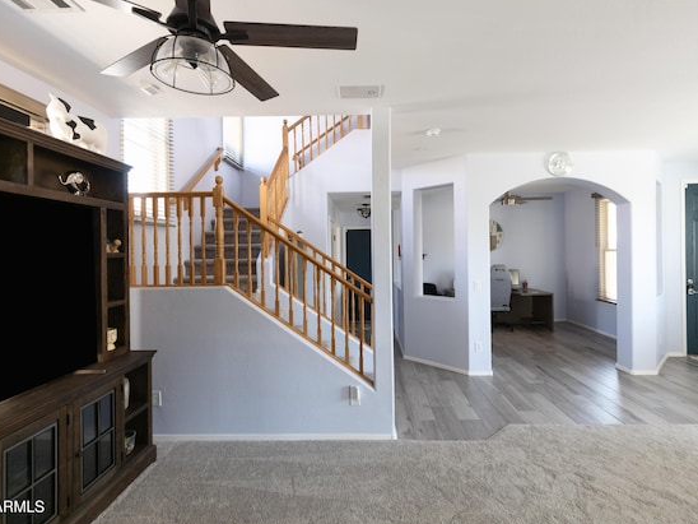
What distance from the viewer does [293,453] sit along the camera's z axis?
2.91m

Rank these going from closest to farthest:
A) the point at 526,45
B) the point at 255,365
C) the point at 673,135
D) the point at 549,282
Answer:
the point at 526,45 < the point at 255,365 < the point at 673,135 < the point at 549,282

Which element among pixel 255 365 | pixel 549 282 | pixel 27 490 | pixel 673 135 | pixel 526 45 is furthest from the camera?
pixel 549 282

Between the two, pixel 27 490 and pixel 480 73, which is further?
pixel 480 73

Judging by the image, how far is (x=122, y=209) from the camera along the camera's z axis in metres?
2.72

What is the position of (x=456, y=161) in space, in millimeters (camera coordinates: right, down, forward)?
(1328, -1239, 4723)

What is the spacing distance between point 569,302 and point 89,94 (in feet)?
26.8

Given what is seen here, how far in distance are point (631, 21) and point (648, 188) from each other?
333 centimetres

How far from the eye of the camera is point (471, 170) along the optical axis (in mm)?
4625

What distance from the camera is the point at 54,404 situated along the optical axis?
1957 millimetres

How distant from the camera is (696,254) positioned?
16.8 feet

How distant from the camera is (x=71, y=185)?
91.7 inches

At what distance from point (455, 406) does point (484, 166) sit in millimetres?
2761

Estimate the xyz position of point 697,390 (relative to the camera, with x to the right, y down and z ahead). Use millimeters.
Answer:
(3636, 1341, 3943)

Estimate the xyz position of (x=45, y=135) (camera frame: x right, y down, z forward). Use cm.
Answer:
(-157, -65, 205)

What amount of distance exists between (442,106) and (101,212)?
8.42 feet

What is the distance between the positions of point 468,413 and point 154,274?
2.98 m

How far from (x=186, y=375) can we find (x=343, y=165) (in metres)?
3.42

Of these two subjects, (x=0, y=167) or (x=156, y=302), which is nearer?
(x=0, y=167)

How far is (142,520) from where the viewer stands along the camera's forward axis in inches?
87.2

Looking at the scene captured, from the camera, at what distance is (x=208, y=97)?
116 inches

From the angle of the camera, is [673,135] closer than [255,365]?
No

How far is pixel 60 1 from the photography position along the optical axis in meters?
1.86
